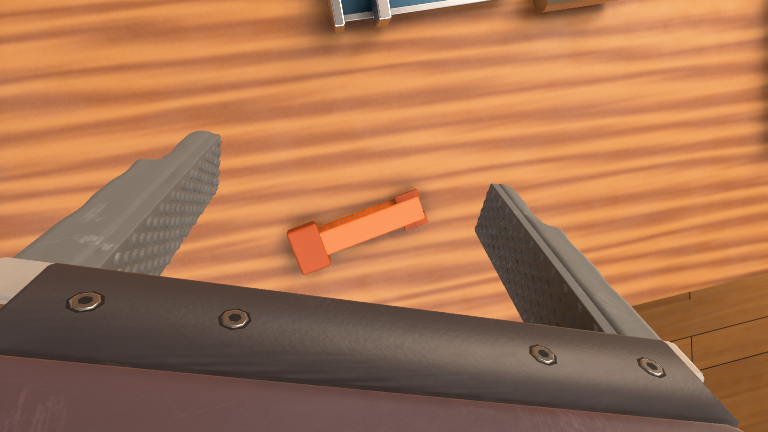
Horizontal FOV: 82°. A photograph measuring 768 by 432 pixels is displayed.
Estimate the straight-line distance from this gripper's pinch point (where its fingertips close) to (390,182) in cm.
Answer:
25.9

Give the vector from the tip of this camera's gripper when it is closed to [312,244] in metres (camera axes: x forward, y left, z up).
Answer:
(0.236, 0.057, -0.040)

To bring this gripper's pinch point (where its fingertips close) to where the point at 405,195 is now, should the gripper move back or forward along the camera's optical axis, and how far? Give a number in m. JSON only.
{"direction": "forward", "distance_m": 0.249}

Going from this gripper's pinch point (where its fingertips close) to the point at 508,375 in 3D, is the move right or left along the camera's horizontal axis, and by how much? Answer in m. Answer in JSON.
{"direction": "right", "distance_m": 0.031}

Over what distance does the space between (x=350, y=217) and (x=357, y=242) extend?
0.085 feet

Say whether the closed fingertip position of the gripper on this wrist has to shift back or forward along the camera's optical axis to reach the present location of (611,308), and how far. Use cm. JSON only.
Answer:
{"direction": "back", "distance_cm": 7.2}

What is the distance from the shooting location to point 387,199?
445 millimetres

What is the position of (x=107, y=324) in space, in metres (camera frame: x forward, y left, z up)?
(0.060, 0.038, -0.015)

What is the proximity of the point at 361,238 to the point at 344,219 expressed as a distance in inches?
1.01

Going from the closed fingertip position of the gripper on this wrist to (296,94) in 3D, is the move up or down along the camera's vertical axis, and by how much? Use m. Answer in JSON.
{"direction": "up", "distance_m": 0.101}

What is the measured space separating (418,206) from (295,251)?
12.6 cm

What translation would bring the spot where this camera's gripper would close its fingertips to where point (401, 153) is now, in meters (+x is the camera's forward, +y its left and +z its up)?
(0.255, -0.029, 0.050)

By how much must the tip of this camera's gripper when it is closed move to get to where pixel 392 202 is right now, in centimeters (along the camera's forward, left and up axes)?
(25.4, -2.0, 0.1)

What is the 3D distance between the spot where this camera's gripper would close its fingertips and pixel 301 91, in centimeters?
26.1

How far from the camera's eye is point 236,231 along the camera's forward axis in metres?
0.427

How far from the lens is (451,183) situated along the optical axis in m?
0.453

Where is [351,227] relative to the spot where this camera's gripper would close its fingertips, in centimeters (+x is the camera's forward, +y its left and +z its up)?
(24.1, 2.0, -2.4)

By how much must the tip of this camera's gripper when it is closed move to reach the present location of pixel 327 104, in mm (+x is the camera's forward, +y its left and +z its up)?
(236, 42, 94)

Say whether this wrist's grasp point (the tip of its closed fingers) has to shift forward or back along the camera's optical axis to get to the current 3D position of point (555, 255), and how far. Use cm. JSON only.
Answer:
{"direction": "back", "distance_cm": 4.8}

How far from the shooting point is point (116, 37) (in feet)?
1.257
